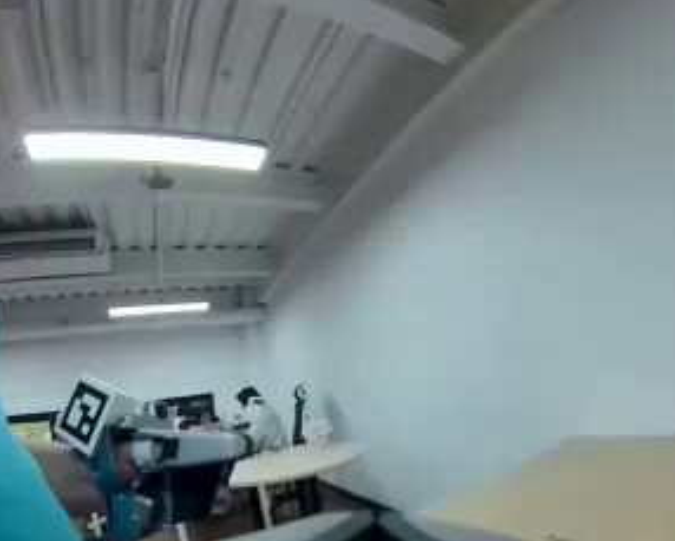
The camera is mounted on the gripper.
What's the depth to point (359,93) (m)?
2.330 m

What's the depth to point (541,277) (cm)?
139.6 cm

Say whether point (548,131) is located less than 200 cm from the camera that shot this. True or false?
True

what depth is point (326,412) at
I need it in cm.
335.0 cm

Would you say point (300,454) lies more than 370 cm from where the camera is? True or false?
False

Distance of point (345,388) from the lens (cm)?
298.4 cm

